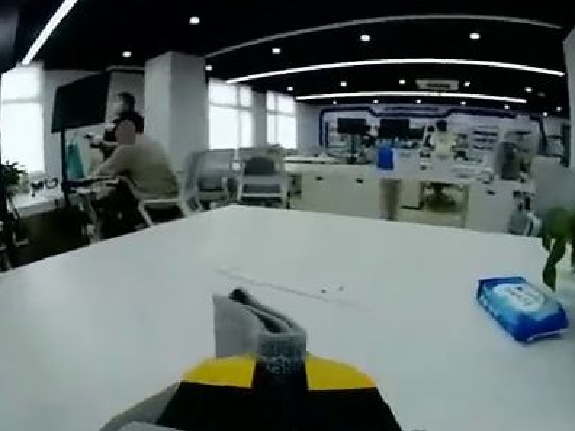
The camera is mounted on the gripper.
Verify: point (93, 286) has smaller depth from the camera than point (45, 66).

Yep

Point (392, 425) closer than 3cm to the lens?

Nope

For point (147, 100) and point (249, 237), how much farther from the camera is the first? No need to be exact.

Approximately 322cm

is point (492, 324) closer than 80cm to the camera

Yep

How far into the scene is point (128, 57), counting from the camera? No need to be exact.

Approximately 389cm

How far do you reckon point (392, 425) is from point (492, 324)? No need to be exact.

Approximately 45cm

